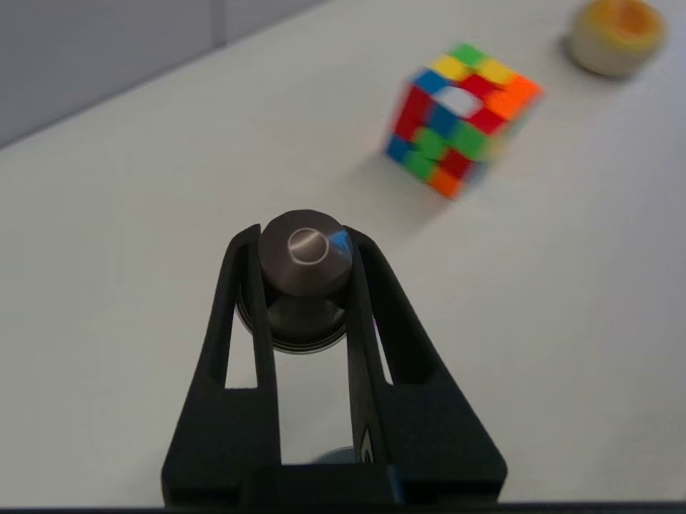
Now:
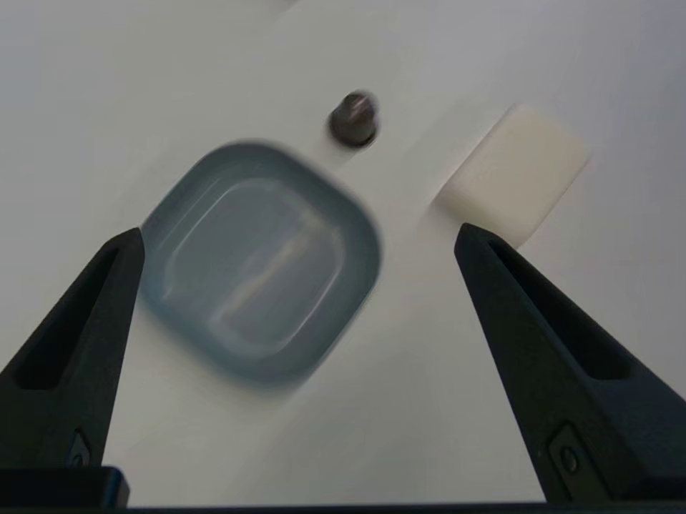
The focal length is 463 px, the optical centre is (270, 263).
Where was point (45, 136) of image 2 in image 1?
[85, 356]
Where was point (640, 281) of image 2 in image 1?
out of view
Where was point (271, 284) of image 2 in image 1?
out of view
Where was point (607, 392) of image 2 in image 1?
on the gripper
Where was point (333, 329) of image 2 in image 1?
out of view
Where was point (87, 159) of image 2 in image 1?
[136, 401]
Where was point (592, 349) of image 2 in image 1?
on the gripper
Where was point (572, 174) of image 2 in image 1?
out of view
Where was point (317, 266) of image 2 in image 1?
out of view
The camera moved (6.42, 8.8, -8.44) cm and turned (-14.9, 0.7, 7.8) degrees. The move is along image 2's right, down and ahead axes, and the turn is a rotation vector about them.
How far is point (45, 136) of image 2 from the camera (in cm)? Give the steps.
Match in image 1: (85, 356)
Lens distortion: small
With the camera's turn undone = (85, 356) rotated by (14.9, -0.7, -7.8) degrees = (89, 259)
Shift in y = 259 − 136 = 123 px
Pixels from centre = 259 − 263 = -4 px
Depth = (focal length × move down − pixels from centre × move ahead) ÷ shift = (463 × 8.8 − (-4) × (-8.44)) ÷ 123 = (4074.4 − 33.76) ÷ 123 = 4040.64 ÷ 123 = 32.9 cm
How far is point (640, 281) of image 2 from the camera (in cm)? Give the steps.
Match in image 1: out of view, so can't triangulate
Depth ≈ 29.3 cm
